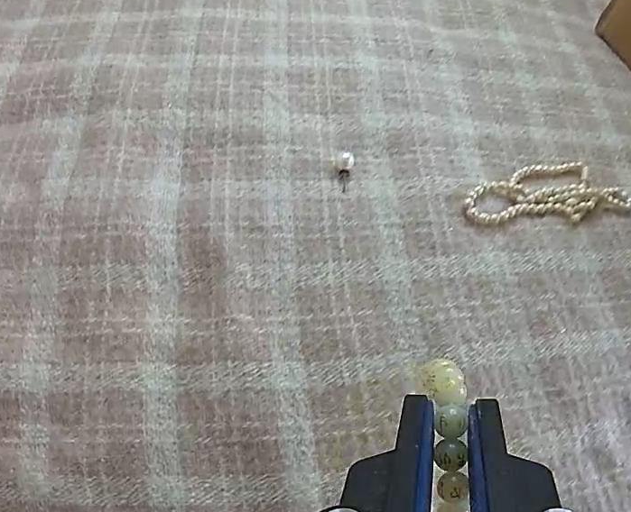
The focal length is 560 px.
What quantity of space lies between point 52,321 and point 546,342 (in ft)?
0.648

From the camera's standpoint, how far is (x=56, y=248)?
20.8 cm

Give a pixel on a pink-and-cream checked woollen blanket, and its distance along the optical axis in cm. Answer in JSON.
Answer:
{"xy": [83, 172], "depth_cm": 22.6}

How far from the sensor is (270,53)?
276 millimetres

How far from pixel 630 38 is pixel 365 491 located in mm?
359

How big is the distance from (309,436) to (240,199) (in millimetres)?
99

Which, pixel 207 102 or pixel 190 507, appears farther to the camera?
pixel 207 102

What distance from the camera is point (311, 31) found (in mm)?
290

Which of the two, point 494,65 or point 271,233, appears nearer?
point 271,233

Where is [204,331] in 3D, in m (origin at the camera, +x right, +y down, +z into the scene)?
(-0.041, 0.027, 0.201)

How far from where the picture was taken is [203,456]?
0.180m

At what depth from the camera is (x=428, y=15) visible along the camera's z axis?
31.4 centimetres

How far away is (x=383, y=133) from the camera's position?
0.259 m

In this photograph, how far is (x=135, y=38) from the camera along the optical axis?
27.1 centimetres

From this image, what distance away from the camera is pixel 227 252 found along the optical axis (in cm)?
21.7

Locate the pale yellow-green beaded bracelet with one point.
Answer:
(450, 427)

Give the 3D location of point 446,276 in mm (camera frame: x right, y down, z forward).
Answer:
(53, 8, 224)

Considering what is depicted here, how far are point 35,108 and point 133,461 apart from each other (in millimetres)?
170

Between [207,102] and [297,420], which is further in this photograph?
[207,102]
